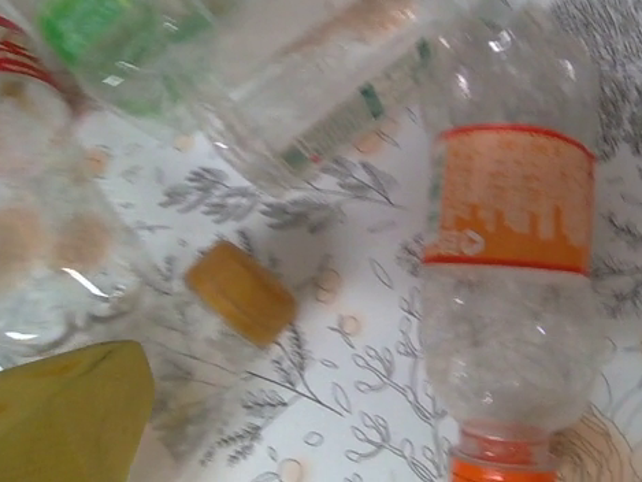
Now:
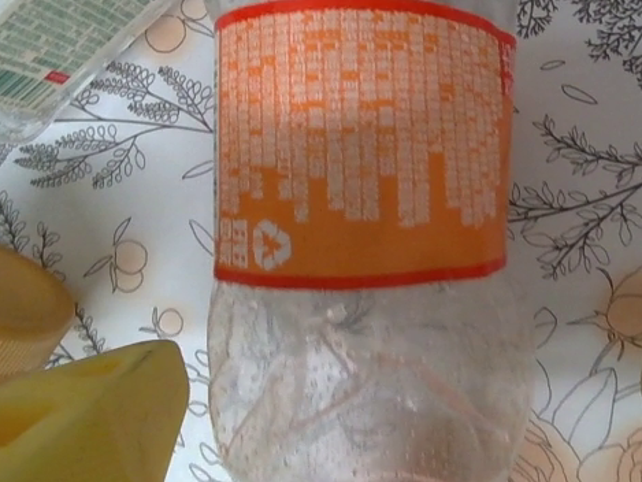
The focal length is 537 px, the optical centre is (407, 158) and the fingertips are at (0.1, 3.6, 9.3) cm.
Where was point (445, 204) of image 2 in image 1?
[561, 231]
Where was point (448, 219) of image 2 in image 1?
[562, 239]
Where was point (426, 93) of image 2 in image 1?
[554, 175]
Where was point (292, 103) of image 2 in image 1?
[488, 172]
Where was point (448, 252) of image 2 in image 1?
[562, 255]
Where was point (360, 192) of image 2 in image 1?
[520, 218]
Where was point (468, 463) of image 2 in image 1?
[561, 385]
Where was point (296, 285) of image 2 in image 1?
[485, 263]
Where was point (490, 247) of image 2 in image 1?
[582, 259]
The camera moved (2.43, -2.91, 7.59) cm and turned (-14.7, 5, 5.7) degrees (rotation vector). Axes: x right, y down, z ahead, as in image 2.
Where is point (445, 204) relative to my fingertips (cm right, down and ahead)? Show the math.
Same point in image 1: (561, 231)
Lens distortion: small
Without the rotation = (561, 231) rotated by (14.7, -5, -5.7) degrees = (511, 79)
Disparity in y = 79 − 204 = -125 px
Pixels from centre = 79 − 158 = -79 px
Depth = (focal length × move down − pixels from centre × move ahead) ÷ disparity = (537 × (-2.91) − (-79) × 7.59) ÷ (-125) = (-1562.67 − (-599.61)) ÷ (-125) = -963.06 ÷ (-125) = 7.7 cm
Right of the camera = (x − centre x) × depth ÷ focal length = (445 − 407) × 7.7 ÷ 537 = 0.5 cm
Down from the camera = (y − centre y) × depth ÷ focal length = (204 − 158) × 7.7 ÷ 537 = 0.7 cm
Offset = (right, down, depth) − fingertips = (0.5, 0.7, 7.7) − (0.1, 3.6, 9.3) = (0.4, -2.9, -1.6) cm
Between the fingers? no
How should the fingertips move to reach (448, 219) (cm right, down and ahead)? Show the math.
Same point in image 1: (562, 239)
Lens distortion: small
Without the rotation = (562, 239) rotated by (14.7, -5, -5.7) degrees = (512, 87)
Disparity in y = 87 − 219 = -132 px
Pixels from centre = 87 − 158 = -71 px
Depth = (focal length × move down − pixels from centre × move ahead) ÷ disparity = (537 × (-2.91) − (-71) × 7.59) ÷ (-132) = (-1562.67 − (-538.89)) ÷ (-132) = -1023.78 ÷ (-132) = 7.8 cm
Right of the camera = (x − centre x) × depth ÷ focal length = (448 − 407) × 7.8 ÷ 537 = 0.6 cm
Down from the camera = (y − centre y) × depth ÷ focal length = (219 − 158) × 7.8 ÷ 537 = 0.9 cm
Offset = (right, down, depth) − fingertips = (0.6, 0.9, 7.8) − (0.1, 3.6, 9.3) = (0.5, -2.7, -1.5) cm
Between the fingers? no
